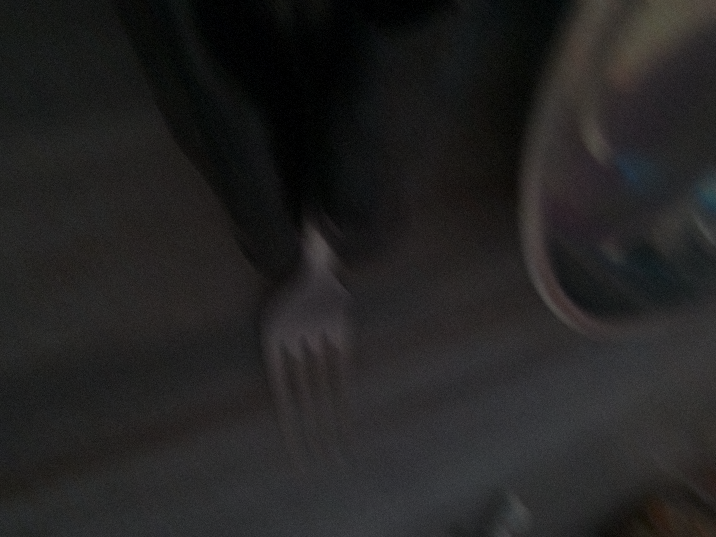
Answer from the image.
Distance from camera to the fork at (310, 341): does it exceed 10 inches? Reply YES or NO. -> NO
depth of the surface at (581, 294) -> 4.9 inches
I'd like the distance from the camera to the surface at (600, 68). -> 4.7 inches
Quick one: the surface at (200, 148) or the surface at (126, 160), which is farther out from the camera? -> the surface at (126, 160)
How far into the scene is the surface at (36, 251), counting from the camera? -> 3.4 inches
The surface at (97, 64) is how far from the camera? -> 2.9 inches
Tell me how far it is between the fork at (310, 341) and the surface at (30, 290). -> 2.6 inches
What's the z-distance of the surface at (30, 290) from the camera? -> 3.6 inches
